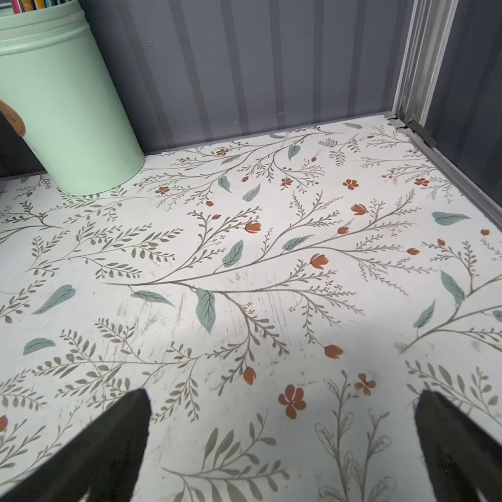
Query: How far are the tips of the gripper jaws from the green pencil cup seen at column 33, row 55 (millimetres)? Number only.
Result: 339
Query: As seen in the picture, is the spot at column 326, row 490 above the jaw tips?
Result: no
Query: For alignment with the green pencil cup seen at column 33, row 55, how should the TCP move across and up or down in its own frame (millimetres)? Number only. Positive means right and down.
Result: (-225, -117)
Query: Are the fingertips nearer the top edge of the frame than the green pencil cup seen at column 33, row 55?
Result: no
